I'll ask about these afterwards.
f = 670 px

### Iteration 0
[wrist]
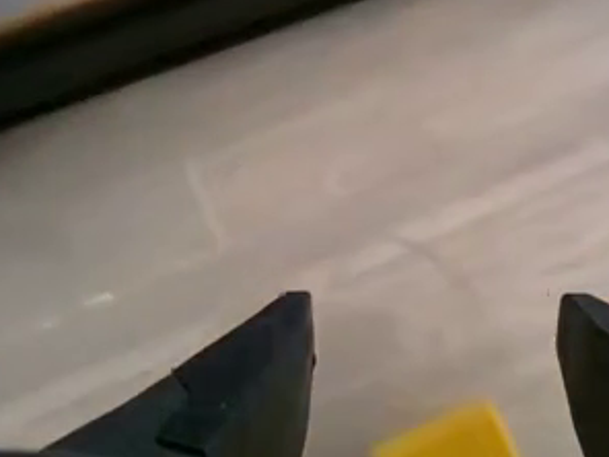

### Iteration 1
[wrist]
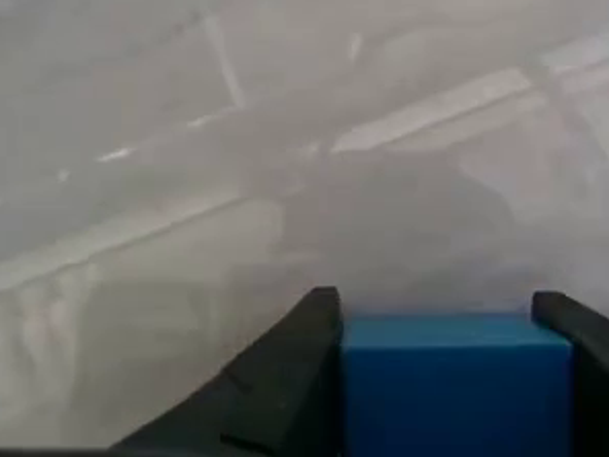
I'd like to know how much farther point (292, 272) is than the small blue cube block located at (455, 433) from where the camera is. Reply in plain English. 34 millimeters, approximately.
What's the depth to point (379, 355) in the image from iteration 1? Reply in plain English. I'd estimate 82 millimeters.
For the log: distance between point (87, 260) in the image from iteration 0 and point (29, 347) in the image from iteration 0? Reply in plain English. The distance is about 27 millimeters.
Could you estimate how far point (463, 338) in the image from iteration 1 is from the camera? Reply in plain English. I'd say 86 millimeters.
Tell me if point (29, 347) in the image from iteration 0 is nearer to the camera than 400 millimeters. Yes
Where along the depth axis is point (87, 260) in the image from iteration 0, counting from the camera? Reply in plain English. Around 190 millimeters.
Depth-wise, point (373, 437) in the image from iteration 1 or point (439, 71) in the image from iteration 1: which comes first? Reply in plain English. That would be point (373, 437) in the image from iteration 1.
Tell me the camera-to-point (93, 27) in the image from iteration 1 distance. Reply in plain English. Looks like 118 millimeters.
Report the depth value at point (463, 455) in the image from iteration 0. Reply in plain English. I'd estimate 145 millimeters.
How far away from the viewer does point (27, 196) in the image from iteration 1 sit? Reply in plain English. 120 millimeters.
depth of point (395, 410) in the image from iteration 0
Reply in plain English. Its depth is about 177 millimeters.
